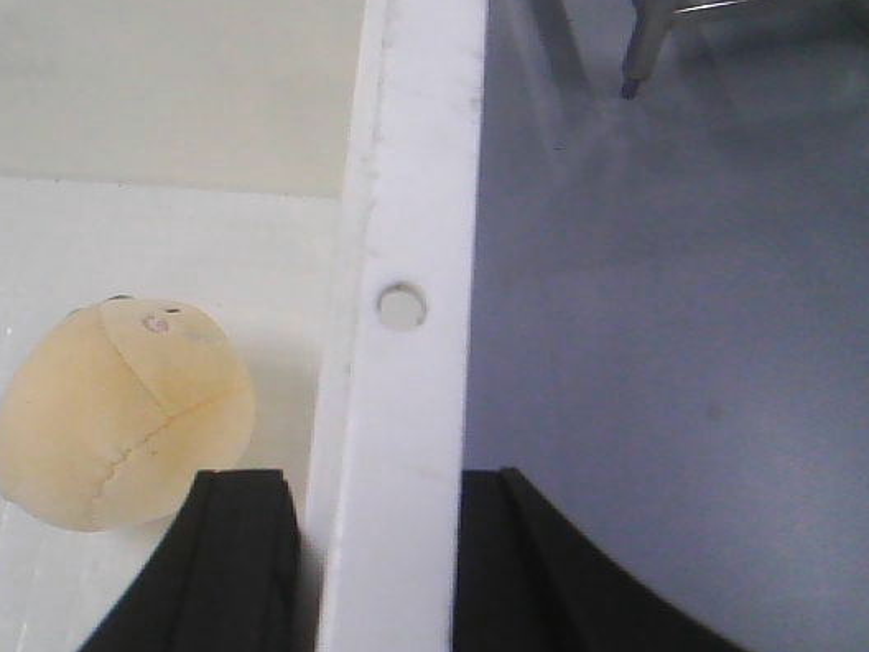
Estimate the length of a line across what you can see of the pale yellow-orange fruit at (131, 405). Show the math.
Physical size: about 9.1 cm
Edges: (9, 500), (224, 334)
Apparent size = sqrt((224 - 9)^2 + (500 - 334)^2) = 272 px
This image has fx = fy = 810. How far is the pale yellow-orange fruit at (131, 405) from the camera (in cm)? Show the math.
Distance from the camera = focal length * physical size / apparent size = 810 * 9.1 / 272 = 27.1 cm
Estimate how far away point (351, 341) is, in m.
0.097
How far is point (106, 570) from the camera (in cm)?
29.9
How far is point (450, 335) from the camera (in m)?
0.097
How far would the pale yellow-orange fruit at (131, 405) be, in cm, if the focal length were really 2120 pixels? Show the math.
Distance from the camera = focal length * physical size / apparent size = 2120 * 9.1 / 272 = 70.9 cm
